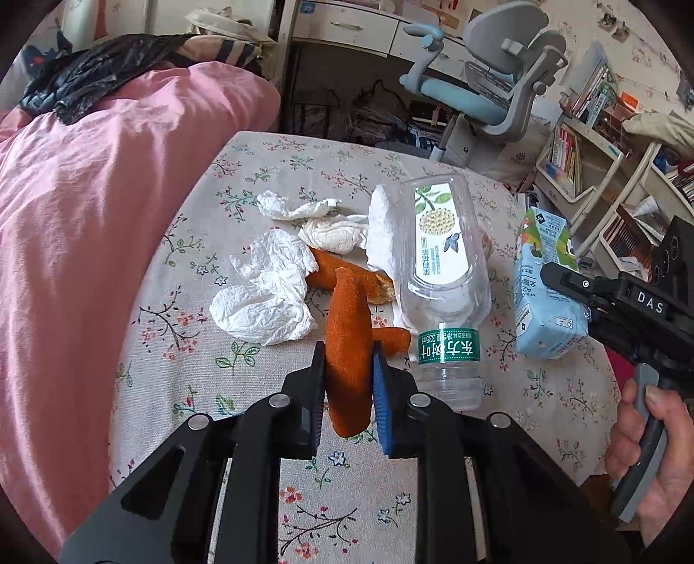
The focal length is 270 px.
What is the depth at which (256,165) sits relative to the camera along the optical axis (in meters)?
0.281

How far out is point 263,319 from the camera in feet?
0.513

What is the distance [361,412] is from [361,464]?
0.053 m

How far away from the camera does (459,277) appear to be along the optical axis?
144mm

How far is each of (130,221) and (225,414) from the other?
17.3 centimetres

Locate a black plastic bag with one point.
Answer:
(87, 73)

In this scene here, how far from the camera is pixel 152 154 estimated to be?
0.205 metres

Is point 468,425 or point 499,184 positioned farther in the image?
point 499,184

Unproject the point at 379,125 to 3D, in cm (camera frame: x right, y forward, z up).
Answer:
(19.0, 130.7, 88.0)

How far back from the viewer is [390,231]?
17.9 centimetres

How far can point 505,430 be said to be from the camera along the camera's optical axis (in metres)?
0.058

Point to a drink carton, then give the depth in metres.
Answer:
(548, 322), 0.136 metres

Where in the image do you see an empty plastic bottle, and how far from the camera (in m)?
(449, 277), 0.146 m

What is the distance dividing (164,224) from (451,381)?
0.252 metres

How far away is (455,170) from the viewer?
410mm

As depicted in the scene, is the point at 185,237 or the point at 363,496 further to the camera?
the point at 185,237

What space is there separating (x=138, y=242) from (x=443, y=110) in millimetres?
1714

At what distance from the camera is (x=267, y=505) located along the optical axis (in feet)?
0.130

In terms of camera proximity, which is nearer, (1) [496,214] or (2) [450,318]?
(2) [450,318]

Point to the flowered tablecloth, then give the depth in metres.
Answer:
(195, 376), 0.132 metres

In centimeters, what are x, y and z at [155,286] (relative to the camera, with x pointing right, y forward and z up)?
(-13.7, 15.8, -0.3)
